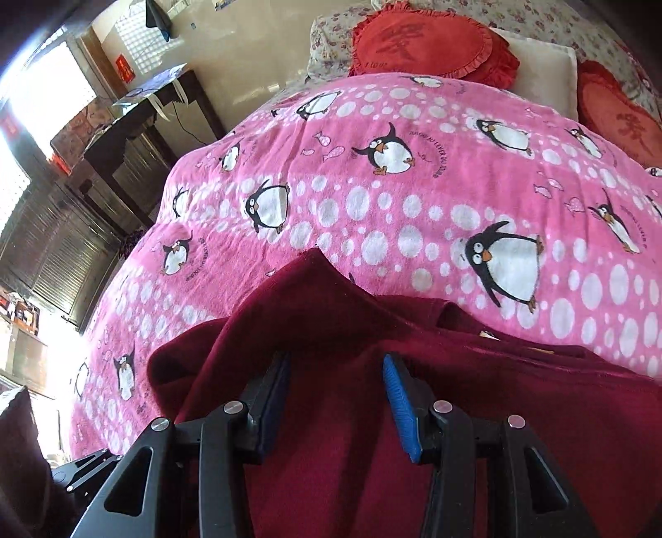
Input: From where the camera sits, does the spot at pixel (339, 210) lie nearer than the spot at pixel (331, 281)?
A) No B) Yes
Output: A
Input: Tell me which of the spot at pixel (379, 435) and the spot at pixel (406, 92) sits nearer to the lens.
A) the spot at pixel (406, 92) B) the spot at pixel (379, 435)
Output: B
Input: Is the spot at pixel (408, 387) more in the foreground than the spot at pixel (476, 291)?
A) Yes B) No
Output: A
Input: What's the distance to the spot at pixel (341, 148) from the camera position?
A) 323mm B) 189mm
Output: B
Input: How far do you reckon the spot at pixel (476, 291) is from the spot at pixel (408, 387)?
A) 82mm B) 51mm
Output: A
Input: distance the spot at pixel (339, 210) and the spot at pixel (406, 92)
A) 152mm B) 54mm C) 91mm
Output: A
